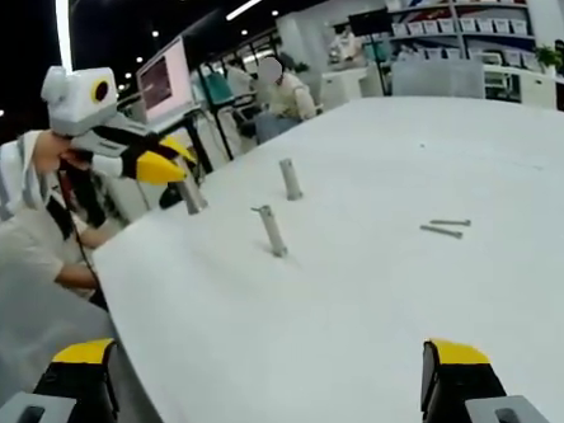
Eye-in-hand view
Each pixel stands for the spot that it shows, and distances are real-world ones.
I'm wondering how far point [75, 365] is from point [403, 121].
About 0.790 meters.
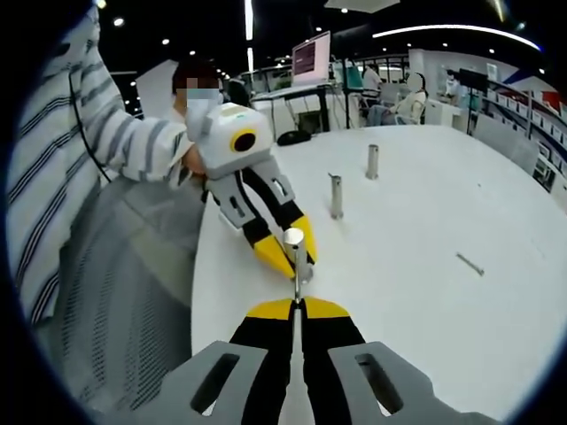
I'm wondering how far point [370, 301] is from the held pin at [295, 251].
About 0.094 meters.
